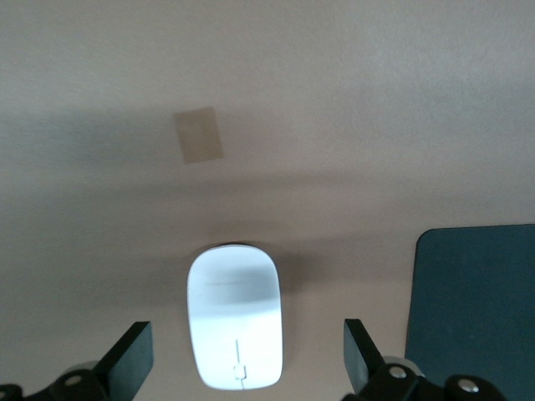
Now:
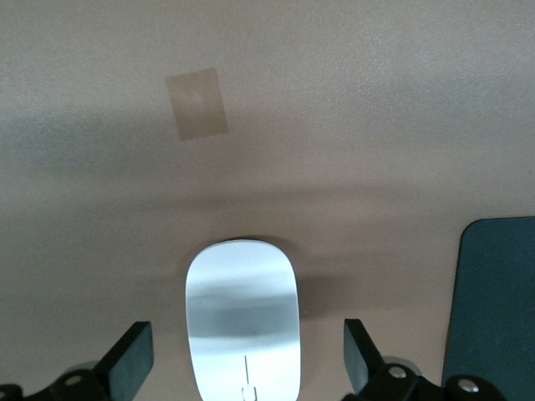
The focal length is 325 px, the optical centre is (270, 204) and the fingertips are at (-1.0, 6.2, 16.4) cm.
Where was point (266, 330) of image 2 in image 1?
[254, 321]
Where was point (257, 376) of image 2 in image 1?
[247, 356]
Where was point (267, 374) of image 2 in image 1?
[255, 354]
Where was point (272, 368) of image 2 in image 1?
[259, 350]
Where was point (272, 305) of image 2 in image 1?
[259, 299]
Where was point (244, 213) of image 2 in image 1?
[237, 222]
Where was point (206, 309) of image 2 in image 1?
[204, 302]
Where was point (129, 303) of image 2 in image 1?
[133, 288]
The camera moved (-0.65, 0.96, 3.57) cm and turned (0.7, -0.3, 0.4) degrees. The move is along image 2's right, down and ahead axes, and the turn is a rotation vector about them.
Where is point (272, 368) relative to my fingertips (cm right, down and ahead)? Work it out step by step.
Same point in image 1: (259, 350)
Lens distortion: small
Corrected for the turn = (259, 350) rotated by (-0.7, 0.3, -0.4) degrees = (262, 355)
Shift in y = 355 − 368 = -13 px
Pixels from centre = 355 − 204 = 151 px
Depth = (focal length × move down − pixels from centre × move ahead) ÷ shift = (325 × 0.96 − 151 × 3.57) ÷ (-13) = (312 − 539.07) ÷ (-13) = -227.07 ÷ (-13) = 17.5 cm
Right of the camera = (x − centre x) × depth ÷ focal length = (272 − 270) × 17.5 ÷ 325 = 0.1 cm
Down from the camera = (y − centre y) × depth ÷ focal length = (368 − 204) × 17.5 ÷ 325 = 8.8 cm
Offset = (right, down, depth) − fingertips = (0.1, 8.8, 17.5) − (-1.0, 6.2, 16.4) = (1.1, 2.6, 1.1) cm
Is that point where the fingertips would close? no
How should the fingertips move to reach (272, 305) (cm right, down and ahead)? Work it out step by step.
Same point in image 1: (259, 299)
Lens distortion: small
Corrected for the turn = (259, 299) rotated by (-0.7, 0.3, -0.4) degrees = (261, 303)
Shift in x = 261 − 272 = -11 px
Pixels from centre = 261 − 270 = -9 px
Depth = (focal length × move right − pixels from centre × move ahead) ÷ shift = (325 × (-0.65) − (-9) × 3.57) ÷ (-11) = (-211.25 − (-32.13)) ÷ (-11) = -179.12 ÷ (-11) = 16.3 cm
Right of the camera = (x − centre x) × depth ÷ focal length = (272 − 270) × 16.3 ÷ 325 = 0.1 cm
Down from the camera = (y − centre y) × depth ÷ focal length = (305 − 204) × 16.3 ÷ 325 = 5.1 cm
Offset = (right, down, depth) − fingertips = (0.1, 5.1, 16.3) − (-1.0, 6.2, 16.4) = (1.1, -1.1, -0.1) cm
Is that point where the fingertips would close? maybe
